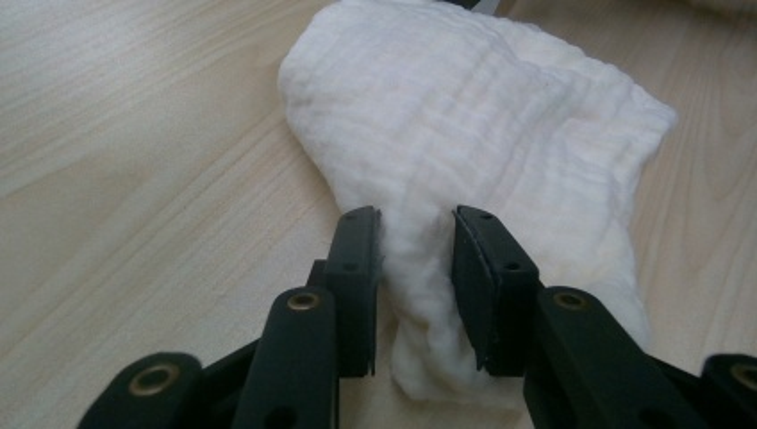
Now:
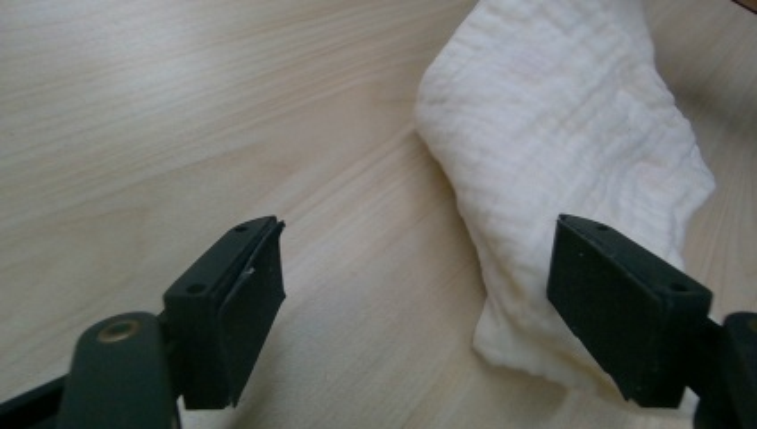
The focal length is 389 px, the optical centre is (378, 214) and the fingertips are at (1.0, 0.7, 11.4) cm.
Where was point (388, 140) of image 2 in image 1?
[266, 118]
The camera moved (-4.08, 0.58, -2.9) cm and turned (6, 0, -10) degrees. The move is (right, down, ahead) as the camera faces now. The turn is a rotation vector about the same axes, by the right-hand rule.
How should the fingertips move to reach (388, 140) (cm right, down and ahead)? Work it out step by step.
Match in image 1: (266, 118)
Lens distortion: small
Without the rotation = (266, 118) rotated by (-6, 0, 10) degrees = (283, 143)
Disparity in x = 283 - 388 = -105 px
Pixels from centre = 283 - 378 = -95 px
Depth = (focal length * move right - pixels from centre * move ahead) / disparity = (389 * (-4.08) - (-95) * (-2.9)) / (-105) = (-1587.12 - 275.5) / (-105) = -1862.62 / (-105) = 17.7 cm
Right of the camera = (x - centre x) * depth / focal length = (388 - 378) * 17.7 / 389 = 0.5 cm
Down from the camera = (y - centre y) * depth / focal length = (140 - 214) * 17.7 / 389 = -3.4 cm
Offset = (right, down, depth) - fingertips = (0.5, -3.4, 17.7) - (1.0, 0.7, 11.4) = (-0.5, -4.1, 6.3) cm
Between the fingers? no
